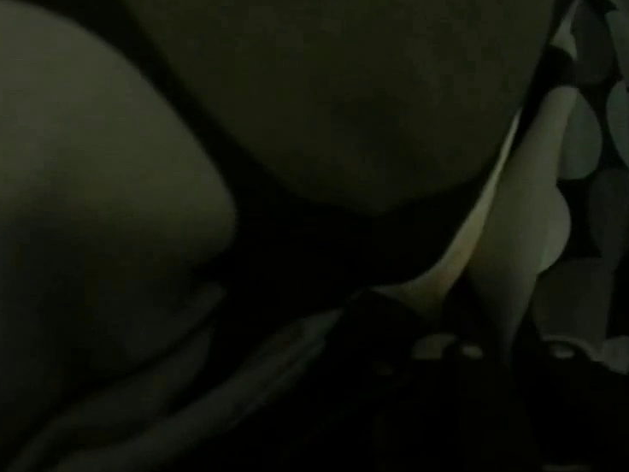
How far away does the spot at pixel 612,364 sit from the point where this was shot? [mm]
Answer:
316 millimeters
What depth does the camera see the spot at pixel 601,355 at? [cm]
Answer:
31.6 centimeters
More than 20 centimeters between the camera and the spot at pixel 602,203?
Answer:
yes
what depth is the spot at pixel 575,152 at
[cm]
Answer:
31.0 centimeters
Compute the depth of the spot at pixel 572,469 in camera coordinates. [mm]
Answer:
94 millimeters
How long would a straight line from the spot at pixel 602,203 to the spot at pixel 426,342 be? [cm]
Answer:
22.6 centimeters
